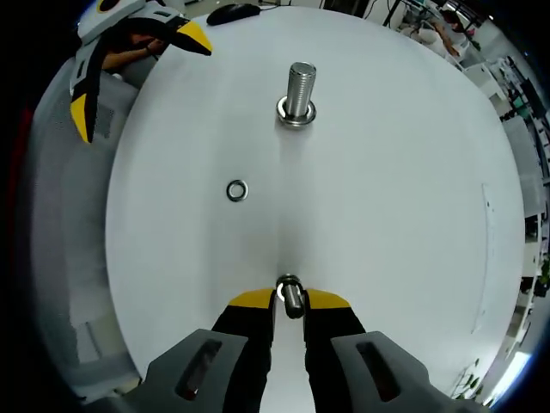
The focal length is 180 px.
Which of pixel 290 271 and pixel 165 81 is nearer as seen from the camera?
pixel 290 271

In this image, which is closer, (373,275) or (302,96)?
(302,96)

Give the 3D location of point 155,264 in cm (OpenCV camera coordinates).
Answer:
(-12.0, 5.2, 13.9)

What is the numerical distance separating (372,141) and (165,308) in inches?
10.55

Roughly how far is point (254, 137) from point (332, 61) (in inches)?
6.47

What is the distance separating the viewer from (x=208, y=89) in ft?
0.545

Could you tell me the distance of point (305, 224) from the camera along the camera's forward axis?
0.149 metres

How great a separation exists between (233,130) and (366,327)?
231 millimetres

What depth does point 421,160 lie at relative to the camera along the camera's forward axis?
0.163 meters

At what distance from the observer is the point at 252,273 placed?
5.58 inches

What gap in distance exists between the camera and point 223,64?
17.3 cm

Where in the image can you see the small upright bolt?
(291, 298)

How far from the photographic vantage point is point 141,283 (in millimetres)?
135

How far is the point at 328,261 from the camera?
14.5cm

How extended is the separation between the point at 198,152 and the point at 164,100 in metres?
0.110

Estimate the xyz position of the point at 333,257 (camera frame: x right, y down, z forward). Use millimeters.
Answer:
(44, 40, 146)

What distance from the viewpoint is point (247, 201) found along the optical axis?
150 mm

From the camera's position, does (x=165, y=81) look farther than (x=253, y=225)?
Yes
